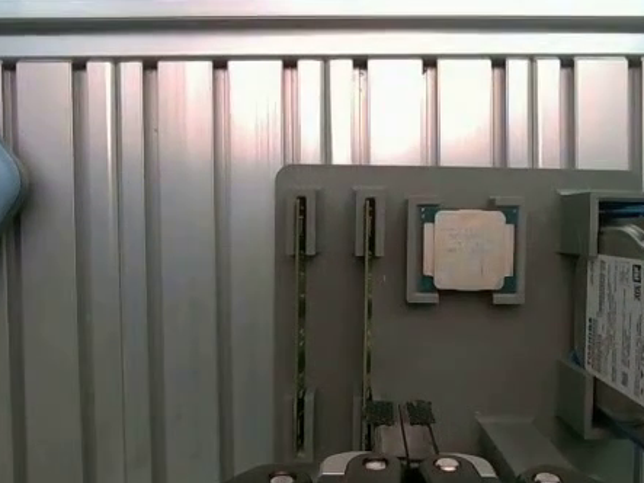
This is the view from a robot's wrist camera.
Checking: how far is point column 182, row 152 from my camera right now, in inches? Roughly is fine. Roughly 13 inches.
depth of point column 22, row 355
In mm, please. Roughly 340 millimeters.
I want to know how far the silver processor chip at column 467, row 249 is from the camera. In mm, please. Roughly 303 millimeters.
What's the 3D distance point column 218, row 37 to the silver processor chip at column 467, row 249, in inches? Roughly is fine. Roughly 7 inches.
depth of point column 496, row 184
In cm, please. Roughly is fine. Roughly 32 centimeters.
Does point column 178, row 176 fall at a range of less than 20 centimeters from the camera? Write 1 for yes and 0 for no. 0
